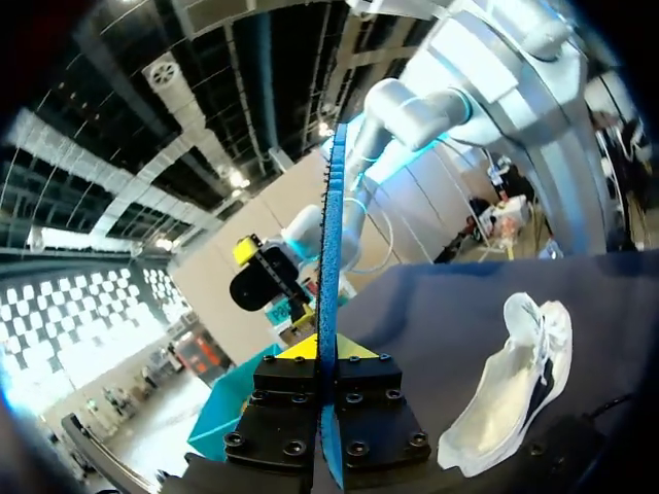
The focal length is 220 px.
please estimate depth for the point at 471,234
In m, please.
About 2.3 m
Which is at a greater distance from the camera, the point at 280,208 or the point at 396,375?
The point at 280,208
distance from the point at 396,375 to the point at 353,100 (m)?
About 7.3 m
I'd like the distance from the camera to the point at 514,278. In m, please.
About 0.4 m
